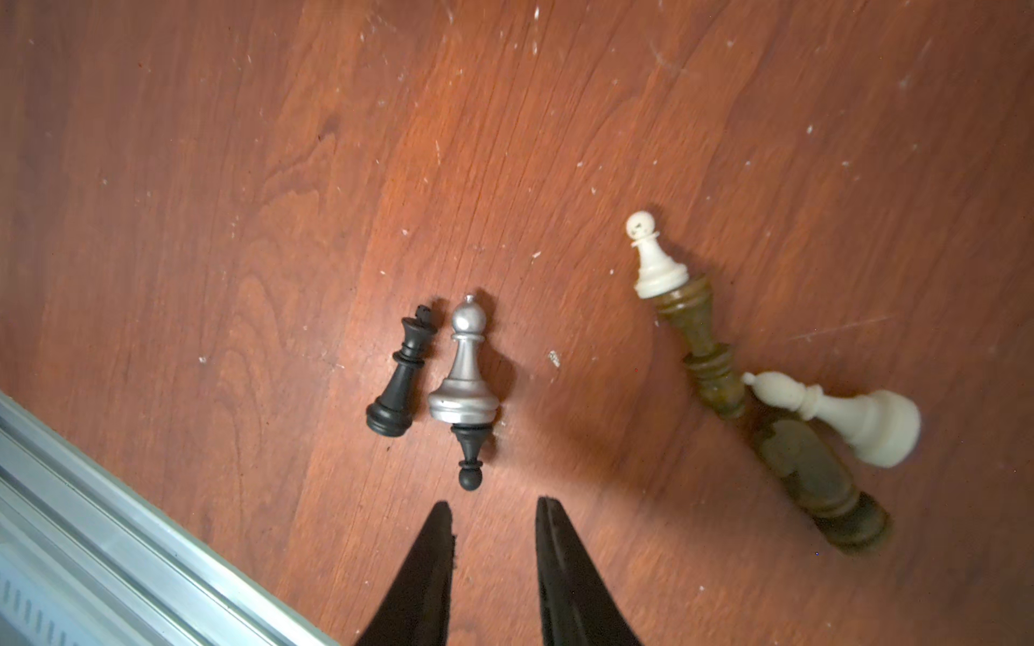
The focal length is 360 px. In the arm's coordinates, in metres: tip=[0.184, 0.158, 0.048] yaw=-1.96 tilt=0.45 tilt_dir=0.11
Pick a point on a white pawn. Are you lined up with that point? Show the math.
White pawn: pixel (662, 274)
Where the gripper would land: (529, 455)
Gap right in the picture ≈ 0.041 m
Gap up in the picture ≈ 0.062 m
Picture right, in the arm's axes = (cos(yaw), sin(yaw)) = (cos(-1.96), sin(-1.96)) = (-0.379, -0.925)
Picture up, in the arm's axes = (-sin(yaw), cos(yaw)) = (0.925, -0.379)
Move = gap right × picture right + gap up × picture up = 0.041 × (-0.379, -0.925) + 0.062 × (0.925, -0.379) = (0.042, -0.061) m
Goal = tip + move = (0.184, 0.158) + (0.042, -0.061) = (0.226, 0.097) m
Distance to move = √(0.042² + (-0.061)²) = 0.074 m
Lined up (within 0.02 m)? 0.074 ≥ 0.02, so no
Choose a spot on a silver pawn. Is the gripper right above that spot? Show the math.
Silver pawn: pixel (465, 405)
Where the gripper would land: (529, 455)
Gap right in the picture ≈ -0.020 m
Gap up in the picture ≈ 0.021 m
Picture right, in the arm's axes = (cos(yaw), sin(yaw)) = (cos(-1.96), sin(-1.96)) = (-0.379, -0.925)
Picture up, in the arm's axes = (-sin(yaw), cos(yaw)) = (0.925, -0.379)
Move = gap right × picture right + gap up × picture up = -0.020 × (-0.379, -0.925) + 0.021 × (0.925, -0.379) = (0.027, 0.011) m
Goal = tip + move = (0.184, 0.158) + (0.027, 0.011) = (0.211, 0.169) m
Distance to move = √(0.027² + 0.011²) = 0.029 m
Lined up (within 0.02 m)? 0.029 ≥ 0.02, so no
